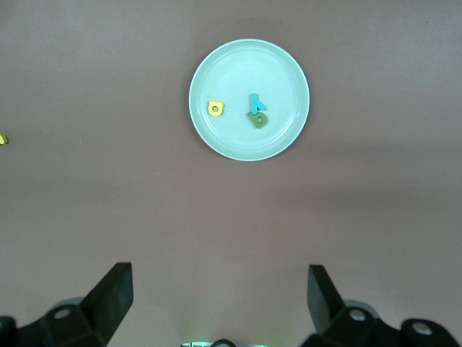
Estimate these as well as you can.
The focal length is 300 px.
### How far apart sideways are the gripper tips and the blue plate located at column 243, row 72, and in what direction?
Right: 0.6 inches

### What is the depth value of the blue plate located at column 243, row 72?
19.6 inches

### Where does the blue plate located at column 243, row 72 lie vertically with respect to the gripper's line of approach, according to the wrist camera?
Up: 6.7 inches

